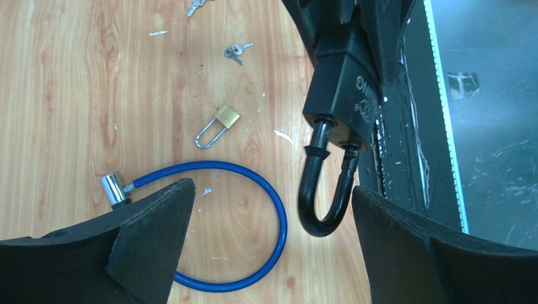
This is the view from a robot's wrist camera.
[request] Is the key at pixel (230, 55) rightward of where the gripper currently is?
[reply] nope
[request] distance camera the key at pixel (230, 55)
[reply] approximately 42.2 cm
